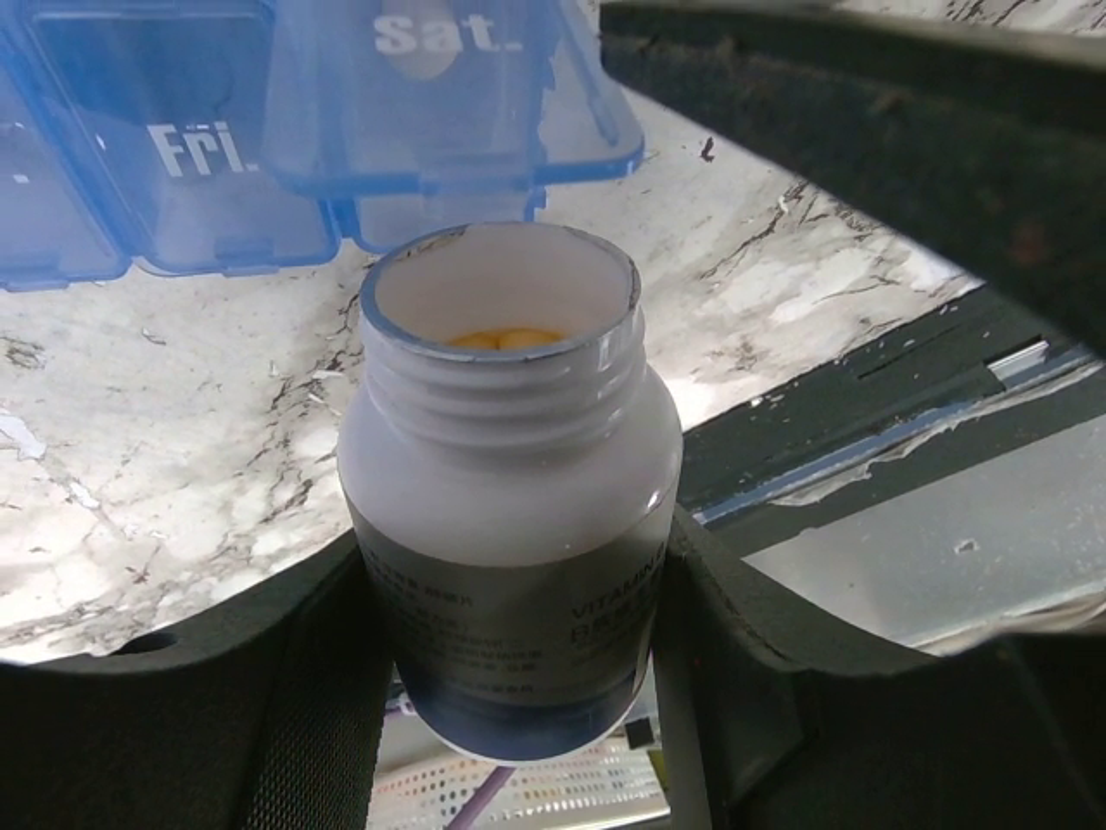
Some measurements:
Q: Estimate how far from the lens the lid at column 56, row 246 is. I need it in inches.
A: 3.5 inches
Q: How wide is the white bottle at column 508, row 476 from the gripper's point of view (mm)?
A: 45 millimetres
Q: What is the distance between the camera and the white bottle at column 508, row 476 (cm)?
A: 8.1 centimetres
